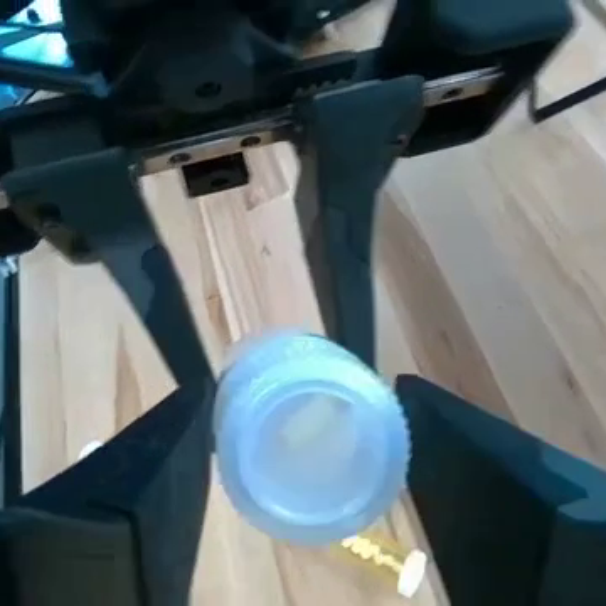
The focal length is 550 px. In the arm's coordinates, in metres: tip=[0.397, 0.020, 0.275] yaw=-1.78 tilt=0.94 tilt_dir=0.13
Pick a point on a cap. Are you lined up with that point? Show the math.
Cap: at (308, 436)
Going straight down, the gripper lands at: (313, 396)
Error right in the picture ≈ 0.001 m
Error up in the picture ≈ -0.009 m
Picture right, in the arm's axes = (cos(yaw), sin(yaw)) = (cos(-1.78), sin(-1.78)) = (-0.208, -0.978)
Picture up, in the arm's axes = (-sin(yaw), cos(yaw)) = (0.978, -0.208)
Move = error right × picture right + error up × picture up = 0.001 × (-0.208, -0.978) + (-0.009) × (0.978, -0.208) = (-0.009, 0.001) m
Goal = tip + move = (0.397, 0.020) + (-0.009, 0.001) = (0.388, 0.021) m
Length of the move = √((-0.009)² + 0.001²) = 0.009 m
Lined up (within 0.02 m)? 0.009 < 0.02, so yes
